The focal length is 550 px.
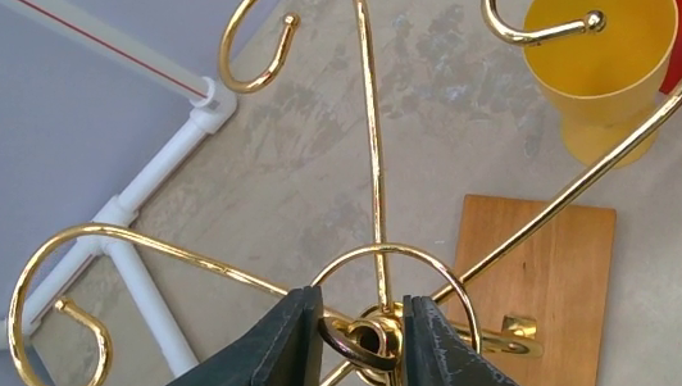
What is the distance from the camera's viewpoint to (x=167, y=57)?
1.917 ft

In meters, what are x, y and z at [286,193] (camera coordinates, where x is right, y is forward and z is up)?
(-0.053, 0.562, 0.000)

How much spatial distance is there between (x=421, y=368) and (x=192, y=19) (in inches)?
21.70

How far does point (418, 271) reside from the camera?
1.578 ft

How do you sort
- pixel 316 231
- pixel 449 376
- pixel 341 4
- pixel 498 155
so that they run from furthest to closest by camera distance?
pixel 341 4
pixel 316 231
pixel 498 155
pixel 449 376

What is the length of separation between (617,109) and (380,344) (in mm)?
239

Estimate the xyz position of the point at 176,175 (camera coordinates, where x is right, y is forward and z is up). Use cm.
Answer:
(-18.3, 63.5, 2.0)

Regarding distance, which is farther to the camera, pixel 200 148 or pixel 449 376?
pixel 200 148

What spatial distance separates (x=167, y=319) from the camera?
22.46 inches

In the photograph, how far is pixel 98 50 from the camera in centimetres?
47.2

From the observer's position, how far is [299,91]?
0.583 meters

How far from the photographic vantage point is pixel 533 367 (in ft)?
1.322

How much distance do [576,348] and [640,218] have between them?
0.371 feet

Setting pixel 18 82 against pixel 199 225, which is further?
pixel 199 225

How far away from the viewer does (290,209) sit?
0.556 meters

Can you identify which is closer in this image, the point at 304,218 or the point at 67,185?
the point at 304,218

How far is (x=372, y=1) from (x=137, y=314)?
1.367 feet

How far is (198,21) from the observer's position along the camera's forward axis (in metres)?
0.581

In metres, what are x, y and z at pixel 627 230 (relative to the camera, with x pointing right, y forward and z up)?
(0.225, 0.411, -0.029)

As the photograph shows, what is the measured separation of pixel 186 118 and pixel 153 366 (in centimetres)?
26.9

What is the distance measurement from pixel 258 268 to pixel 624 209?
344 millimetres

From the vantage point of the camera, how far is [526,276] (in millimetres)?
420

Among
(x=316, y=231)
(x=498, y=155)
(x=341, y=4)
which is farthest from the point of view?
(x=341, y=4)
